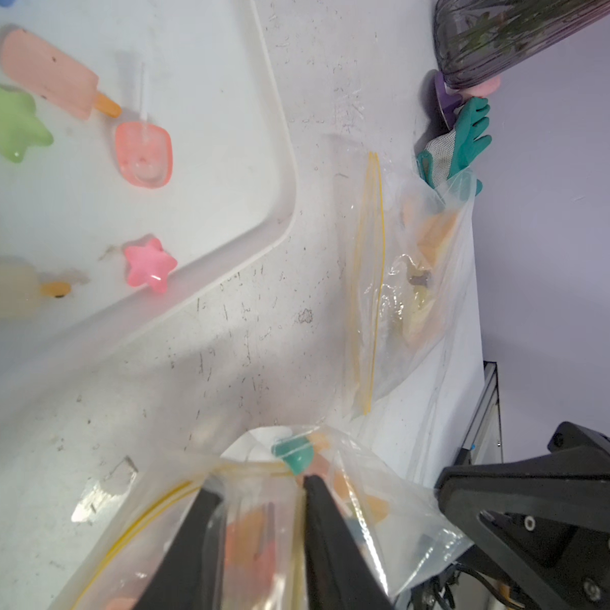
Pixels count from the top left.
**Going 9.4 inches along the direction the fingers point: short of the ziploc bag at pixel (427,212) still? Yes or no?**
Yes.

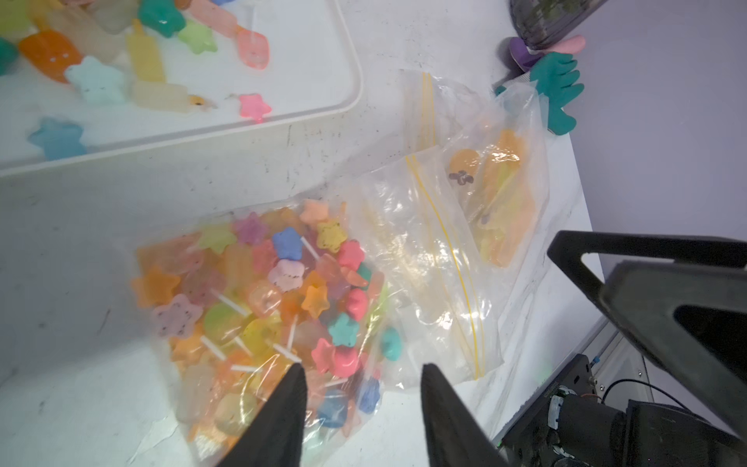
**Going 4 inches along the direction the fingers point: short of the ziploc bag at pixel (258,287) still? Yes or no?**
No.

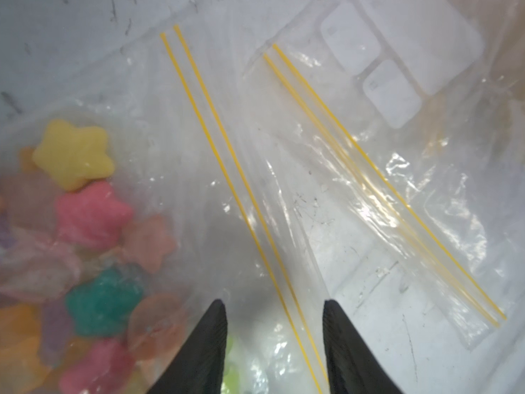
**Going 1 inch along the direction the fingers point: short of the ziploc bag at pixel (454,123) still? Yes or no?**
Yes.

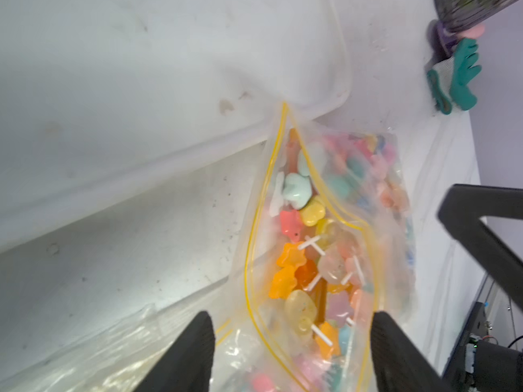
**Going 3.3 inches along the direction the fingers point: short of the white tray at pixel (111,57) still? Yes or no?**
No.

